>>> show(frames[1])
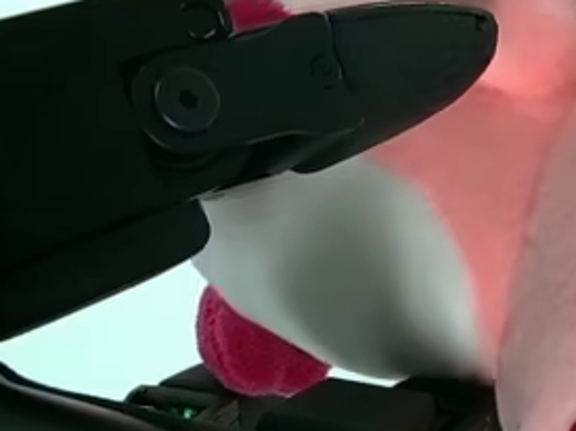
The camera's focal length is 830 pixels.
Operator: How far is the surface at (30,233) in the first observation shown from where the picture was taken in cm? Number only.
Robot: 7.8
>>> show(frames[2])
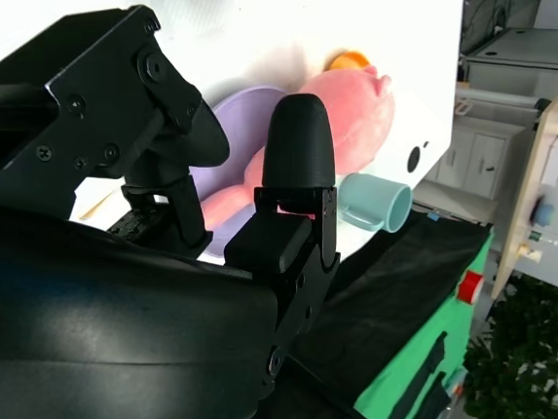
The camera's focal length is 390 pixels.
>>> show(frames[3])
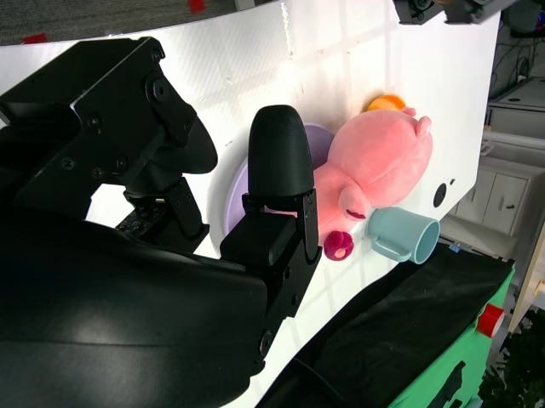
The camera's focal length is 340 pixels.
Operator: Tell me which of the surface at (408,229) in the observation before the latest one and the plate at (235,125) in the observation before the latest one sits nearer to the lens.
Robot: plate at (235,125) in the observation before the latest one
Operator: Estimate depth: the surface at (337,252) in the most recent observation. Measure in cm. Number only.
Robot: 34.6
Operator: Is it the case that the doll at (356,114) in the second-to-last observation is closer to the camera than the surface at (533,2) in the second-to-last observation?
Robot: Yes.
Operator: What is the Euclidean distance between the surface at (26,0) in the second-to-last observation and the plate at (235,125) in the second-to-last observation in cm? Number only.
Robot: 19.4
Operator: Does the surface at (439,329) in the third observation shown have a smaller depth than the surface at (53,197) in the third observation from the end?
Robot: No.
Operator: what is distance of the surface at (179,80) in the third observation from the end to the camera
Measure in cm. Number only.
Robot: 8.3
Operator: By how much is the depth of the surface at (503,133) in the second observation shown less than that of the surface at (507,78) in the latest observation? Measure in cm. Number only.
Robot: 39.8
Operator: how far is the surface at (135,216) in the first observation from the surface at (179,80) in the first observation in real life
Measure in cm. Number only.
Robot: 1.4
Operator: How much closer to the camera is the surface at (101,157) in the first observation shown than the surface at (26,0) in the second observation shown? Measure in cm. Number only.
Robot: 15.9
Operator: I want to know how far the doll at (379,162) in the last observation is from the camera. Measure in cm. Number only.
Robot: 32.7
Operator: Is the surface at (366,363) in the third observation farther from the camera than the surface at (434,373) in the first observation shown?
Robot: Yes.
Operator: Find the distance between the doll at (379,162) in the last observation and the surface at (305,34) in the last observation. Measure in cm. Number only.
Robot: 16.0
